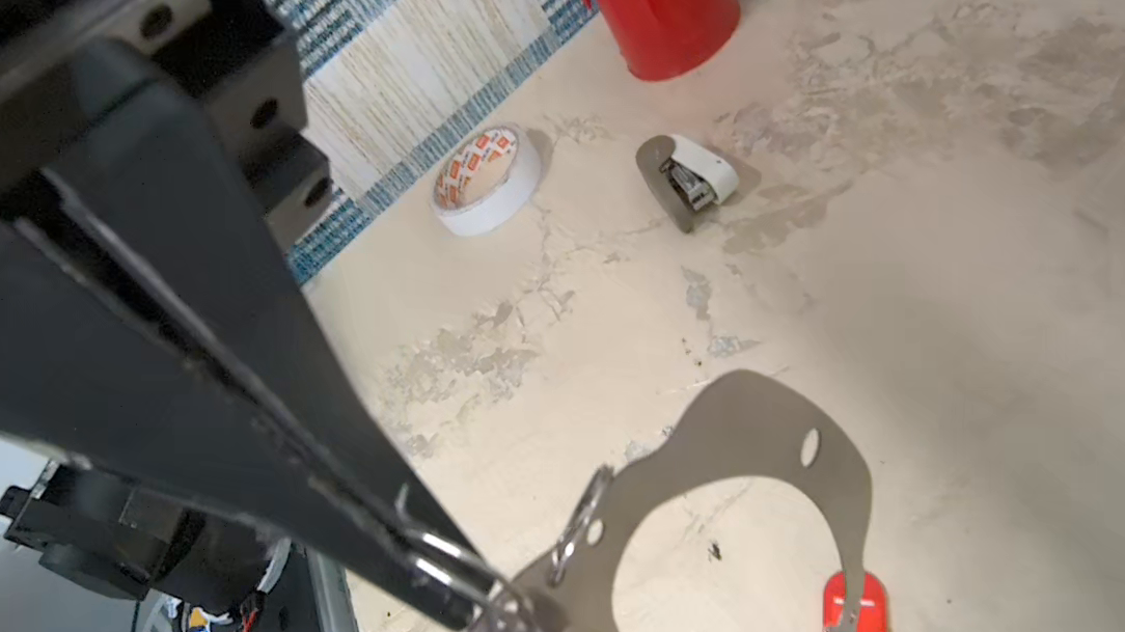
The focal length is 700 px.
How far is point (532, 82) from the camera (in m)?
0.62
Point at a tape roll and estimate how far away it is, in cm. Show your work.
Position in the image: (486, 179)
Edges: (441, 220), (530, 143)
Size in pixels = √((530 - 441)² + (220 - 143)²) = 118 px
True size ≈ 8.6 cm
Distance = focal length × true size / size in pixels = 700 × 8.6 / 118 = 51.0 cm
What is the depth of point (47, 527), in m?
0.34
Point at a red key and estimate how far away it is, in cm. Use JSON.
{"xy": [874, 620], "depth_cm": 25.7}
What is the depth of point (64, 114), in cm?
9.2
